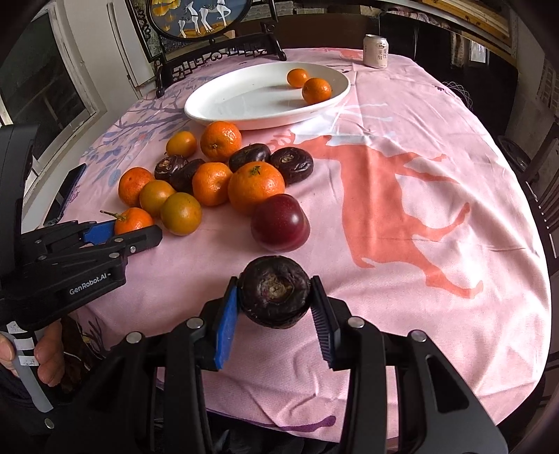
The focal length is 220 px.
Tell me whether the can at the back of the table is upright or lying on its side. The can is standing upright.
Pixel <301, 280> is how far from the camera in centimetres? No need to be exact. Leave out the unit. 11
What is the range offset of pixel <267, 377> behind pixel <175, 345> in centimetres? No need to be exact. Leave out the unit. 4
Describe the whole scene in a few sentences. A table covered with a pink printed cloth holds a loose group of orange, yellowish and dark fruits, with a white oval dish and a can farther back. In the foreground, a black gripper has a round dark fruit between its two fingers. Another black gripper device reaches in from the left, with part of a person's hand visible near it.
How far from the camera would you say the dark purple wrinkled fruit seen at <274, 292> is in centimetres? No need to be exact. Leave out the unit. 10
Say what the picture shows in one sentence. The picture shows a black gripper holding a dark round fruit over a pink-covered table with assorted fruit and a white dish.
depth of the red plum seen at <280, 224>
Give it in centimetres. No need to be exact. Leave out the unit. 13
